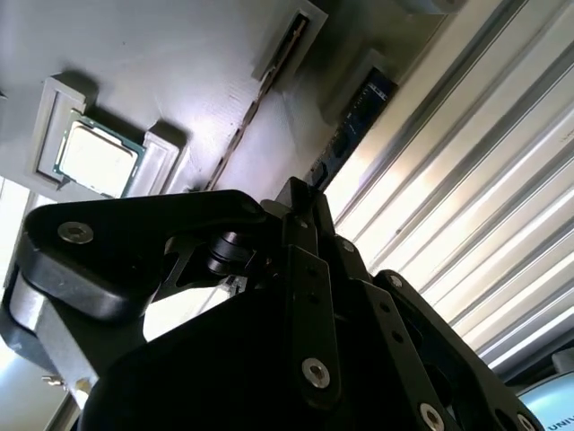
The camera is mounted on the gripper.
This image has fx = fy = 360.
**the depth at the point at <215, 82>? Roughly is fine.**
17 centimeters

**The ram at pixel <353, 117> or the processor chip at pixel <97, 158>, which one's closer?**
the ram

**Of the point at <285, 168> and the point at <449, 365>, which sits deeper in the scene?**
the point at <285, 168>

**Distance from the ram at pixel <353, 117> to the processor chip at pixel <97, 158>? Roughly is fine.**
13 centimeters

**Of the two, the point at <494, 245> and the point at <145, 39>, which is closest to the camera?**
the point at <145, 39>

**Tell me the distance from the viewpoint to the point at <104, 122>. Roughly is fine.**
18 centimeters

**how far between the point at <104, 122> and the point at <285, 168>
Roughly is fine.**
9 centimeters

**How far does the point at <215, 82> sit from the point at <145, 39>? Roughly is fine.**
4 centimeters

